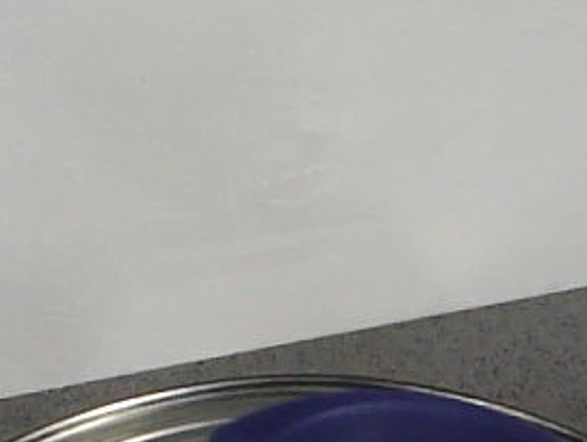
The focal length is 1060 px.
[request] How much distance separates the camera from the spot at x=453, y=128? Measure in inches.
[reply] 16.4
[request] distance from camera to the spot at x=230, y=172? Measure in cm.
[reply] 38.8
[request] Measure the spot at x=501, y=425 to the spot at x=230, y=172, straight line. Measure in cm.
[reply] 26.8
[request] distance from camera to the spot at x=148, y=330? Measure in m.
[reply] 0.413
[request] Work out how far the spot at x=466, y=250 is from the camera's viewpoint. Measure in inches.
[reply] 18.0
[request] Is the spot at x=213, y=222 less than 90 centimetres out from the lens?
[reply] yes
